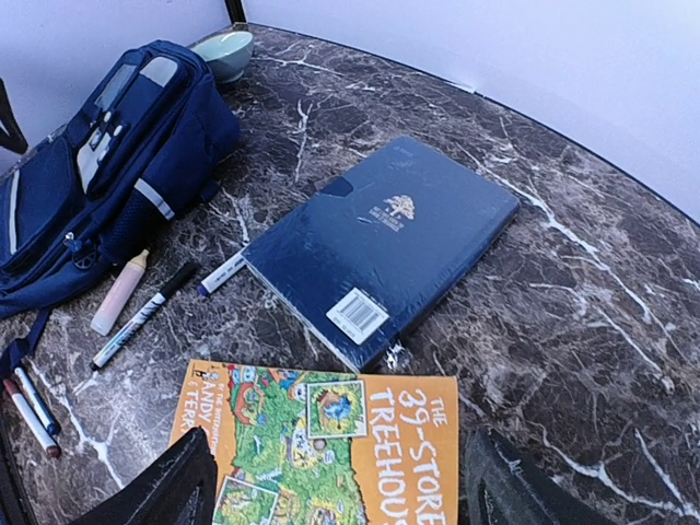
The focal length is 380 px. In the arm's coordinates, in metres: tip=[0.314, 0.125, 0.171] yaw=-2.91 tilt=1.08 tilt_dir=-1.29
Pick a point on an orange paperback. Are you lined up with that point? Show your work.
Orange paperback: at (361, 448)
Where the gripper would land if lowered vertically: (362, 479)
Gap right in the image ≈ -0.001 m
Gap up in the image ≈ 0.020 m
Image right, in the arm's axes = (cos(yaw), sin(yaw)) = (cos(-2.91), sin(-2.91)) = (-0.973, -0.230)
Image up, in the arm's axes = (-sin(yaw), cos(yaw)) = (0.230, -0.973)
Move = gap right × image right + gap up × image up = -0.001 × (-0.973, -0.230) + 0.020 × (0.230, -0.973) = (0.006, -0.019) m
Target = tip + move = (0.314, 0.125) + (0.006, -0.019) = (0.320, 0.106) m
Length of the move = √(0.006² + (-0.019)²) = 0.01992 m
Lined up (within 0.02 m)? 0.01992 < 0.02, so yes
